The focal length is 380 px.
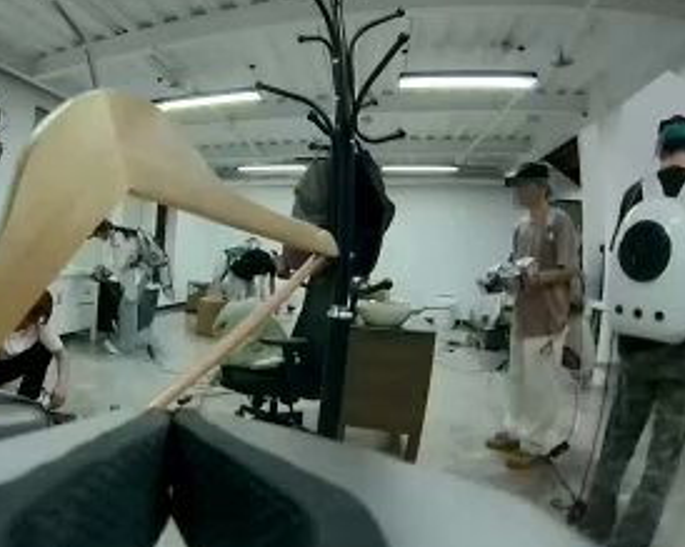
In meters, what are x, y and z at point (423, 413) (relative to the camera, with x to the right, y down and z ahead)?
(0.460, 0.741, 2.143)

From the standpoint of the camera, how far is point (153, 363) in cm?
326.4

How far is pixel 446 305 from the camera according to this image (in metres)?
5.755

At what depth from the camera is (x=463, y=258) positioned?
5676 mm

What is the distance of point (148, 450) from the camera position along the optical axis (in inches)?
3.58

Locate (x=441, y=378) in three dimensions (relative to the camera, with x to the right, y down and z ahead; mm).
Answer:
(996, 1020, 3976)

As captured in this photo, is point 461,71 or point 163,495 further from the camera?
point 461,71

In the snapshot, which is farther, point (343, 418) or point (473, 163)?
point (473, 163)

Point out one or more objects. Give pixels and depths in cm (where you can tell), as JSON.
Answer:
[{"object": "hanger", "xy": [96, 173]}, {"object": "stand", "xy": [341, 86], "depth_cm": 83.9}]

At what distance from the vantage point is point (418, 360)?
212.6 centimetres

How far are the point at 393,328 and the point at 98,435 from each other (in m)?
2.133

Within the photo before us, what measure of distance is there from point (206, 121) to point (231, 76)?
28.10 inches

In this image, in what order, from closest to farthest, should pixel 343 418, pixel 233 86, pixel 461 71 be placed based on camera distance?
1. pixel 343 418
2. pixel 461 71
3. pixel 233 86

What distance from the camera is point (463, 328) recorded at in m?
5.785

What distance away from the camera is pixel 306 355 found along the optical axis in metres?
2.200

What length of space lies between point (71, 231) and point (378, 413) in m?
2.223

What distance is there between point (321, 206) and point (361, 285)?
0.673 ft

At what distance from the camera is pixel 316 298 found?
234.7 cm
